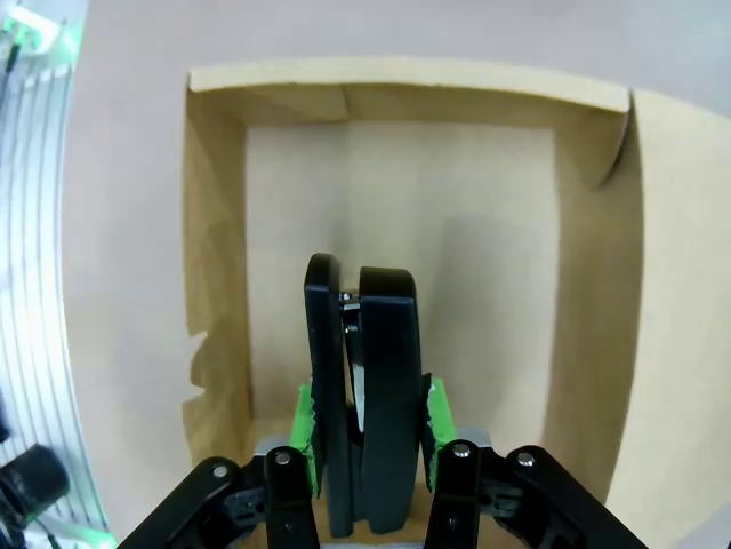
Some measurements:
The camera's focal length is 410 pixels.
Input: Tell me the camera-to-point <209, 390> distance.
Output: The range from the camera to point <209, 390> is 0.17 m.
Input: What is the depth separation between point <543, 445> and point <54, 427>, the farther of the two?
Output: Behind point <543, 445>, at a greater camera distance, sits point <54, 427>, by 0.16 m.
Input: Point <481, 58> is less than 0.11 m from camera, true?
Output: No.
